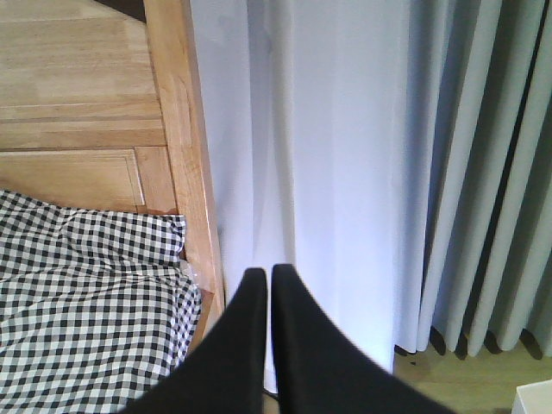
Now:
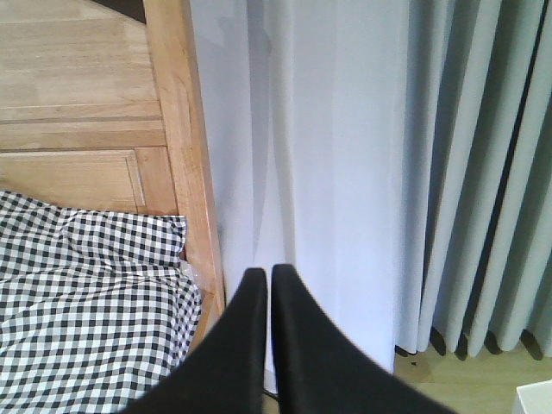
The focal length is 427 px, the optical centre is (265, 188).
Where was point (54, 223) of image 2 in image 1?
[54, 223]
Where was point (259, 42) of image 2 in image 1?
[259, 41]
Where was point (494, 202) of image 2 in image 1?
[494, 202]
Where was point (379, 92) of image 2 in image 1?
[380, 92]
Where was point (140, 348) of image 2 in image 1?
[139, 348]
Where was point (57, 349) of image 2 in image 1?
[56, 349]
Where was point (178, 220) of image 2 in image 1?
[177, 219]
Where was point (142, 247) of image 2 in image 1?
[142, 246]
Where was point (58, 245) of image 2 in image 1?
[57, 244]
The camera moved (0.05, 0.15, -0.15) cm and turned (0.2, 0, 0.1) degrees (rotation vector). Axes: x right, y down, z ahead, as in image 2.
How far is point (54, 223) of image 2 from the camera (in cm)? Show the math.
Same point in image 1: (54, 223)
Lens distortion: small
Corrected for the turn = (54, 223) rotated by (-0.2, 0, -0.1) degrees = (54, 225)
Parallax in y = 225 - 223 = 2 px, too small to triangulate
Depth ≈ 82.4 cm
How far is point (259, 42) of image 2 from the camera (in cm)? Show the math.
Same point in image 1: (259, 41)
Lens distortion: small
Corrected for the turn = (259, 41) rotated by (-0.2, 0, -0.1) degrees = (259, 43)
Parallax in y = 43 - 42 = 1 px, too small to triangulate
Depth ≈ 83.4 cm
